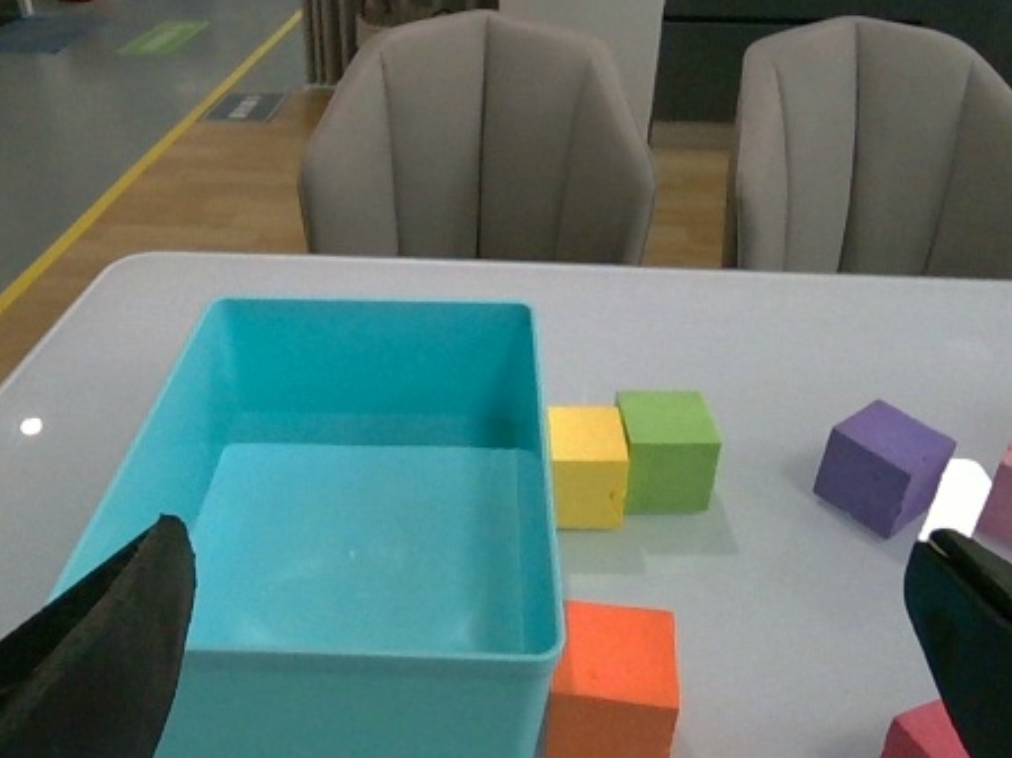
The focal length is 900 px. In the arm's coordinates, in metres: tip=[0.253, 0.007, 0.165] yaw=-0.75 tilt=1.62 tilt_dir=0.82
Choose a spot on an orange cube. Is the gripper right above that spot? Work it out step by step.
Orange cube: at (610, 718)
Where the gripper would land: below the picture
Offset right in the picture ≈ 0.071 m
Offset up in the picture ≈ 0.216 m
Picture right, in the arm's axes = (cos(yaw), sin(yaw)) = (cos(-0.75), sin(-0.75)) = (0.732, -0.682)
Picture up, in the arm's axes = (-sin(yaw), cos(yaw)) = (0.682, 0.732)
Move = offset right · picture right + offset up · picture up = 0.071 · (0.732, -0.682) + 0.216 · (0.682, 0.732) = (0.199, 0.110) m
New position = tip + move = (0.253, 0.007) + (0.199, 0.110) = (0.452, 0.117) m
Distance to move = √(0.199² + 0.110²) = 0.227 m
Lined up (within 0.02 m)? 0.227 ≥ 0.02, so no
